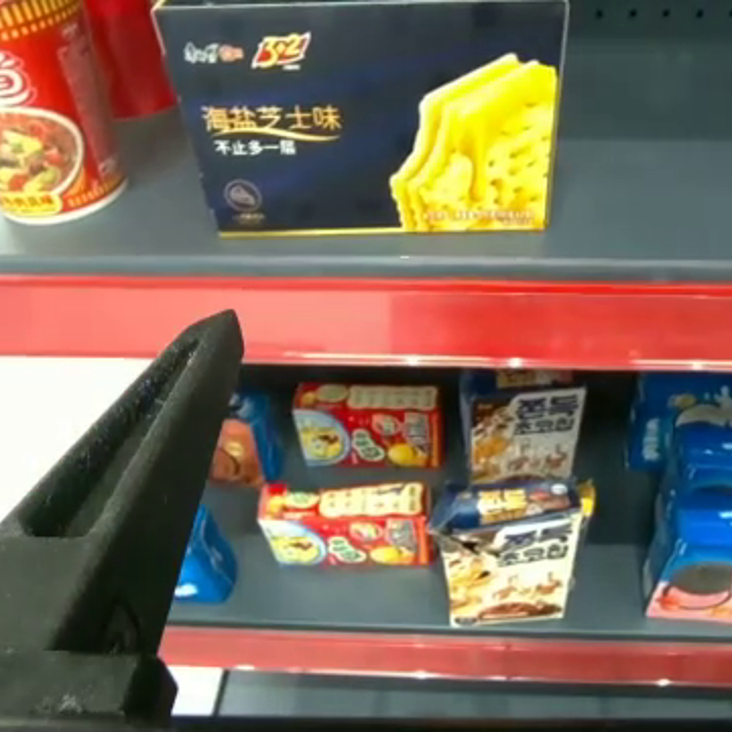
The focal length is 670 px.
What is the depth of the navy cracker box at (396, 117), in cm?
28.5
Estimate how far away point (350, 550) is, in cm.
61.7
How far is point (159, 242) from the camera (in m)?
0.33
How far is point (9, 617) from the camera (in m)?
0.07
